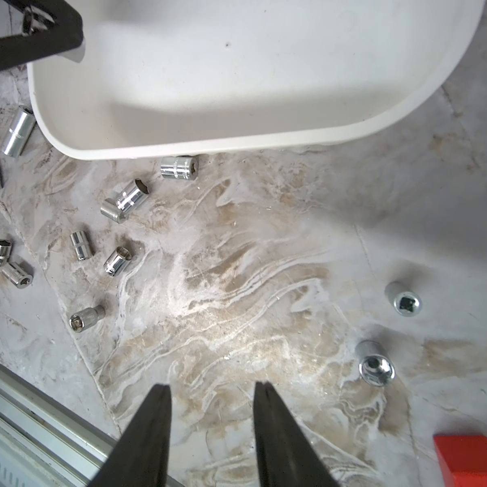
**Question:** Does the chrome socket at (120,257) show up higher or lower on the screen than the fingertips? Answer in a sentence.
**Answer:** The chrome socket at (120,257) is higher in the image.

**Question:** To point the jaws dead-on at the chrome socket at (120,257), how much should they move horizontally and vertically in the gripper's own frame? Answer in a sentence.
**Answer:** It's 0.082 m left and 0.028 m down in the gripper's frame.

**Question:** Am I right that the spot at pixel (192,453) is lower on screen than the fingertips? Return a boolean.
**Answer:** True.

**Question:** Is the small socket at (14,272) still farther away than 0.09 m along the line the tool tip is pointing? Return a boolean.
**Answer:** True

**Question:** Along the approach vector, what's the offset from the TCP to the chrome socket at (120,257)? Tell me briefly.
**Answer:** Still 0.141 m.

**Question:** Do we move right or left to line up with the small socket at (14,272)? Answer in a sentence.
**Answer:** It's left for the small socket at (14,272).

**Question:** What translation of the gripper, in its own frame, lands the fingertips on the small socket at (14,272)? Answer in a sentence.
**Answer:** The hand-frame displacement from the fingertips to the small socket at (14,272) is 0.211 m left, 0.067 m down and 0.179 m forward.

